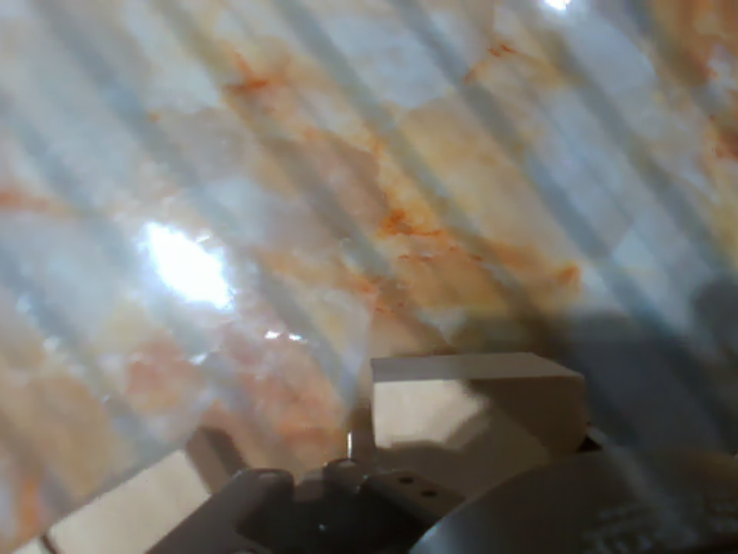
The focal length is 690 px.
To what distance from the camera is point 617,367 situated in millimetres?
341

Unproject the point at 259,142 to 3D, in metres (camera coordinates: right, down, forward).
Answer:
(-0.052, -0.064, 0.328)

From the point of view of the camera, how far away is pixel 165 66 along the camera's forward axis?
1.065 feet

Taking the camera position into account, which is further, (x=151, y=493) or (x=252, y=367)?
(x=252, y=367)

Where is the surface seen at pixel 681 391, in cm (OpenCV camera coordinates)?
(15.2, 5.6, 34.3)

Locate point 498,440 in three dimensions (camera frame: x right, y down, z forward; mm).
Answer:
(34, 43, 183)

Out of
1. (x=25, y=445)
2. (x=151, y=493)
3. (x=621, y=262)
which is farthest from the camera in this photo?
(x=621, y=262)

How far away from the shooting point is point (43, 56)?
320 millimetres

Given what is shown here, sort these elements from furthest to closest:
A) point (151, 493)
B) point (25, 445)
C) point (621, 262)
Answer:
point (621, 262) > point (25, 445) > point (151, 493)

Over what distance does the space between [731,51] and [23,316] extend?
0.362 m

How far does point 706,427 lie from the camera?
34.3cm

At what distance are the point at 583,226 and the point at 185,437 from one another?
215mm

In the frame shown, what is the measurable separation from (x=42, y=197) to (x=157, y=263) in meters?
0.060

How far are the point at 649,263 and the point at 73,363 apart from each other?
10.95 inches

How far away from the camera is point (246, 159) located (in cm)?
32.7

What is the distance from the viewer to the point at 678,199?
0.345 meters

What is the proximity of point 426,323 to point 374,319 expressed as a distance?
0.083ft

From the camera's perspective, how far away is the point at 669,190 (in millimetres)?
345

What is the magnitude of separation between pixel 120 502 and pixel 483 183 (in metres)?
0.212

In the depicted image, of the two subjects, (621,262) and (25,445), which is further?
(621,262)

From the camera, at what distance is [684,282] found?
1.130 feet

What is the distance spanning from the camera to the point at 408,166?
0.334m

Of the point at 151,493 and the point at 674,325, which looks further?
the point at 674,325
